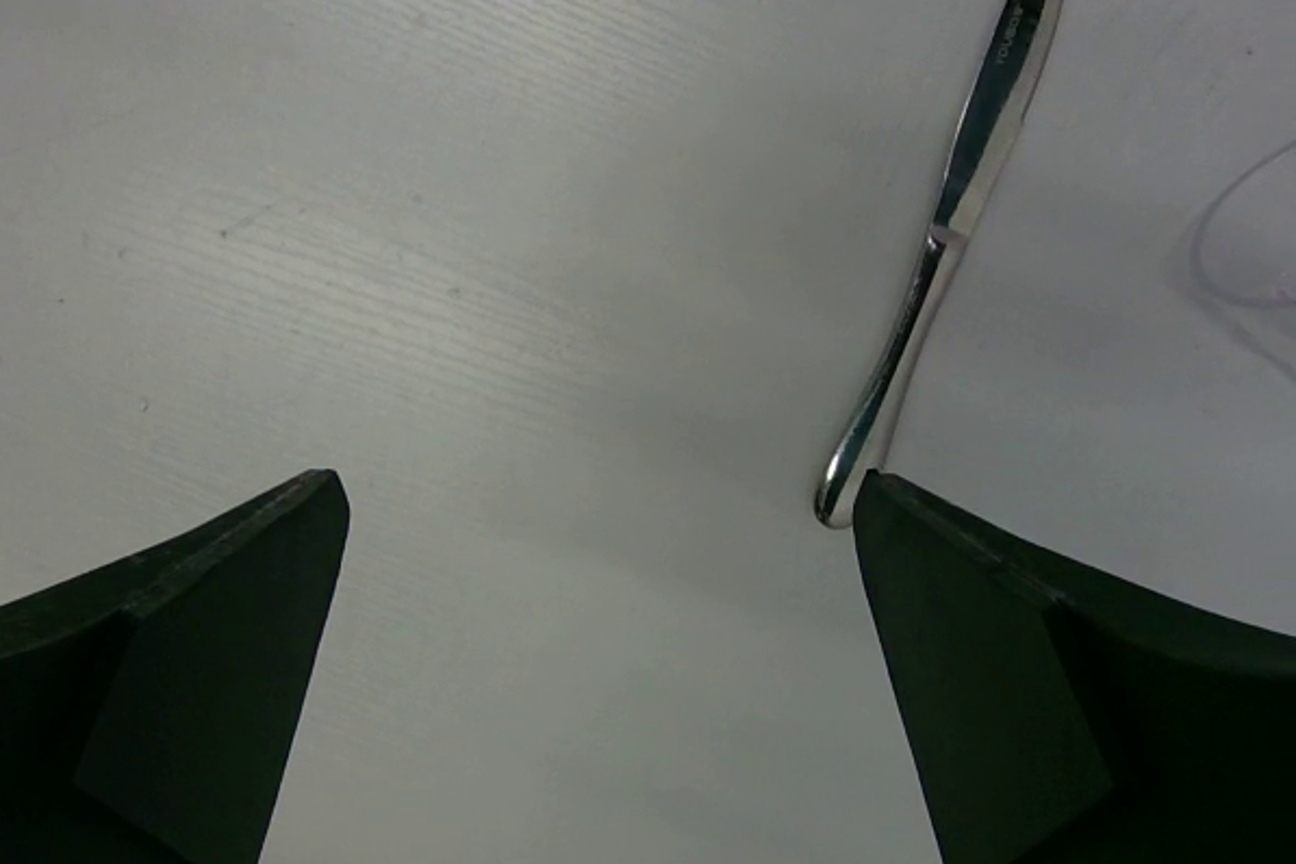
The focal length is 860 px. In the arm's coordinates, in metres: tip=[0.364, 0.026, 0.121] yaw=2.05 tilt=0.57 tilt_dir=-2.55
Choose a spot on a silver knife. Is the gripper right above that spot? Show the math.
Silver knife: at (988, 124)
Spot straight below the gripper: (626, 328)
Error right in the image ≈ 0.101 m
Error up in the image ≈ 0.060 m
Image right, in the arm's axes = (cos(yaw), sin(yaw)) = (cos(2.05), sin(2.05)) = (-0.461, 0.887)
Image up, in the arm's axes = (-sin(yaw), cos(yaw)) = (-0.887, -0.461)
Move = error right × image right + error up × image up = 0.101 × (-0.461, 0.887) + 0.060 × (-0.887, -0.461) = (-0.100, 0.062) m
Target = tip + move = (0.364, 0.026) + (-0.100, 0.062) = (0.264, 0.088) m
Distance to move = √((-0.100)² + 0.062²) = 0.118 m
Lined up (within 0.02 m)? 0.118 ≥ 0.02, so no
